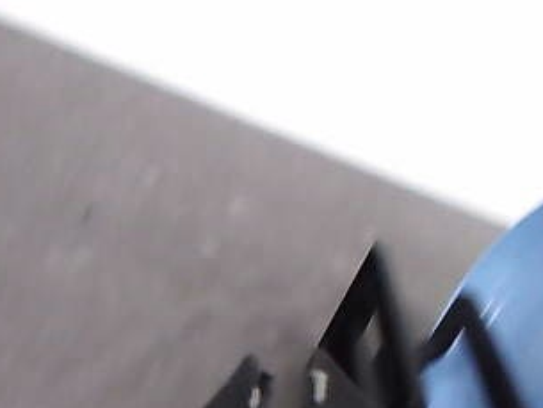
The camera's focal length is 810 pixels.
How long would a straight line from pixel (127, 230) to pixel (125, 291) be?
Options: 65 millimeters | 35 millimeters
65 millimeters
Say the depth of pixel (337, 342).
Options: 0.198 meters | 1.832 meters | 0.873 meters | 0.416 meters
0.416 meters
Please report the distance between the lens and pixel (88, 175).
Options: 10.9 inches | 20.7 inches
20.7 inches
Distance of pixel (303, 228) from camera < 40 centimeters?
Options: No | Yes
No
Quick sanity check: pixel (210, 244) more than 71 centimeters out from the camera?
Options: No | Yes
No
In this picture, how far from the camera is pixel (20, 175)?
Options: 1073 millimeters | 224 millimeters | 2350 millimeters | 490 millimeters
490 millimeters
